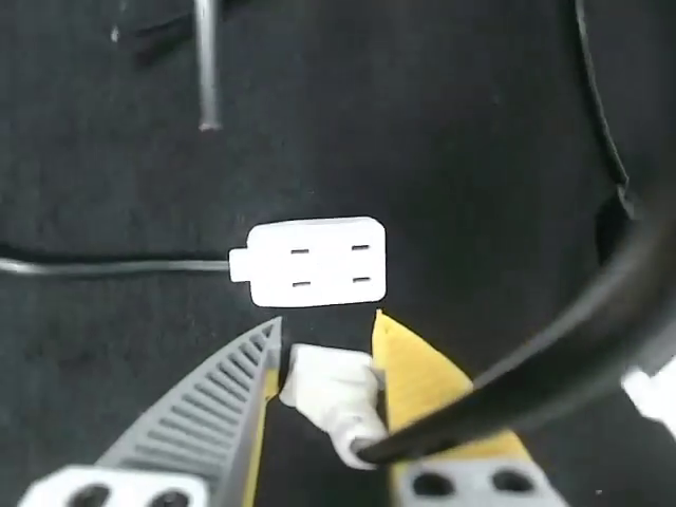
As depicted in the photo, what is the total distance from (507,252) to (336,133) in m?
0.09

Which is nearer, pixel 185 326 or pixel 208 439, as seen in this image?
pixel 208 439

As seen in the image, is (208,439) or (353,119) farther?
(353,119)

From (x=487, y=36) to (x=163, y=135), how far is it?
132 millimetres

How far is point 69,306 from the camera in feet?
0.58

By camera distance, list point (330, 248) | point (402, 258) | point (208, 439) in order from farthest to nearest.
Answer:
1. point (402, 258)
2. point (330, 248)
3. point (208, 439)

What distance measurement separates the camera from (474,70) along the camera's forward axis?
19.3cm

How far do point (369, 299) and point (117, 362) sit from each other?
0.326 feet

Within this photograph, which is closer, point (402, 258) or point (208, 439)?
point (208, 439)

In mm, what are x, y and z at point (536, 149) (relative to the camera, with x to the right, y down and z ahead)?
(88, -41, 204)

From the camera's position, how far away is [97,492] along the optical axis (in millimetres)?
71

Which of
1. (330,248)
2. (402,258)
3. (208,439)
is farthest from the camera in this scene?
(402,258)

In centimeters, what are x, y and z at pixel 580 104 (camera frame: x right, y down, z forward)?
(10.7, -6.1, 20.4)

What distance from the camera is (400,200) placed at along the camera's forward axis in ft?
0.64

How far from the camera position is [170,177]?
17.7 cm

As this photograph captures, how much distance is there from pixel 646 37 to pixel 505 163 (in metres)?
0.08

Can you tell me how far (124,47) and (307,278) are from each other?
10.3 cm

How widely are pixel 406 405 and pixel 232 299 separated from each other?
0.11 meters

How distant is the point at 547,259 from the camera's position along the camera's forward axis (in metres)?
0.21

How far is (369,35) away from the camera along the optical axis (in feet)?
0.60

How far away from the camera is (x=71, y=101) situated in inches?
6.57

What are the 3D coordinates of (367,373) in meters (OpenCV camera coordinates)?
(0.009, 0.028, 0.108)

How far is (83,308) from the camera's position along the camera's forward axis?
17.9 cm
